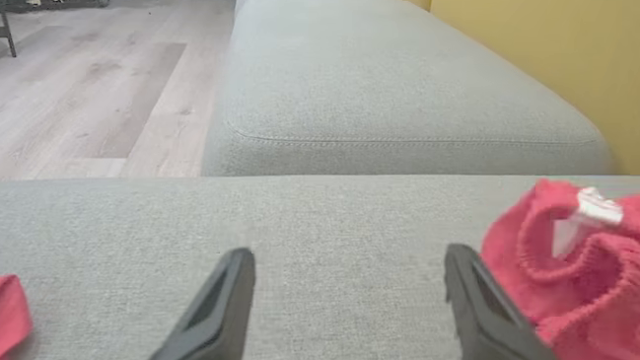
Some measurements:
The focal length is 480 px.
<question>Measure the straight-line distance from the spot at pixel (x=462, y=144) to the spot at pixel (x=51, y=289). Answer in m. A rough figure will do. Number only.</question>
<answer>0.49</answer>
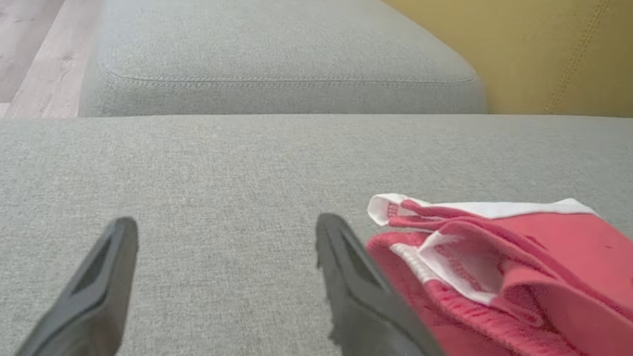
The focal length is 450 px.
<question>Measure the straight-line distance from the garment at pixel (x=557, y=273) to the spot at pixel (x=346, y=20). Answer in m. A rough figure will do. Number only.</question>
<answer>0.61</answer>
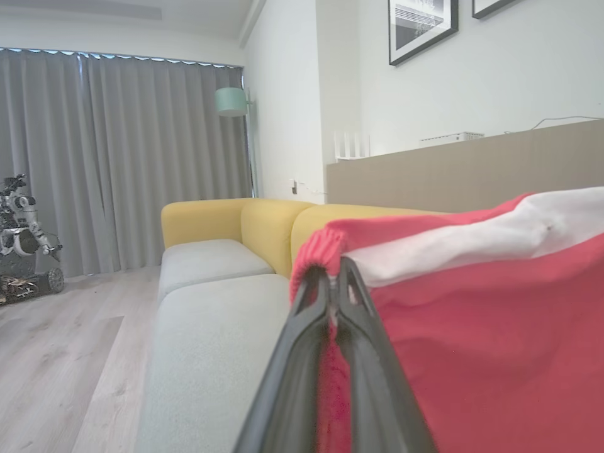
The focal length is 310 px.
<question>Measure the straight-line distance from the spot at pixel (x=236, y=221) to the spot at pixel (x=43, y=73). Answer in m. A rough figure will do. Number only.</question>
<answer>2.23</answer>
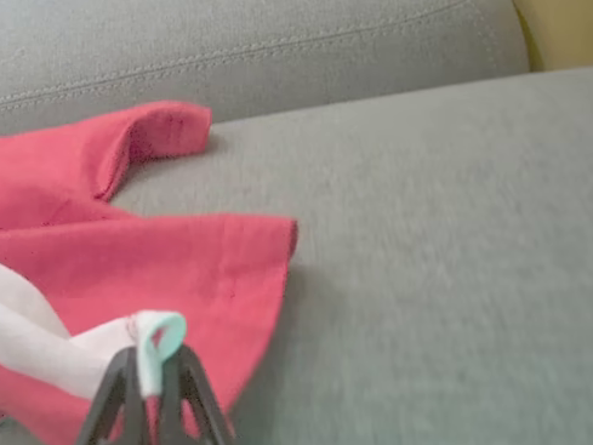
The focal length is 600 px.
<question>Measure the straight-line distance from the spot at pixel (x=231, y=35) to the spot at pixel (x=130, y=34). Answer in m. A rough figure will do. Number only.</question>
<answer>0.08</answer>
